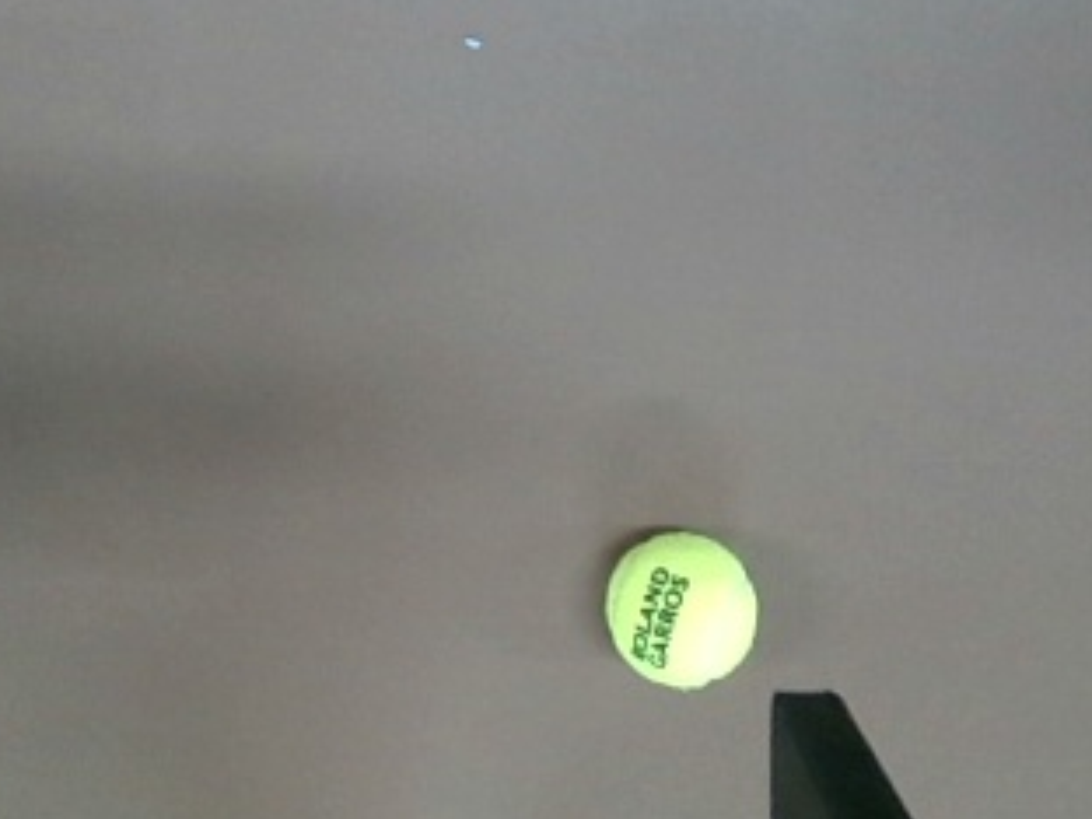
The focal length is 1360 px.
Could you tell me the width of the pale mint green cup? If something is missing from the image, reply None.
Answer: None
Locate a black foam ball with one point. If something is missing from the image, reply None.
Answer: None
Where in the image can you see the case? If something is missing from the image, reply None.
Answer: None
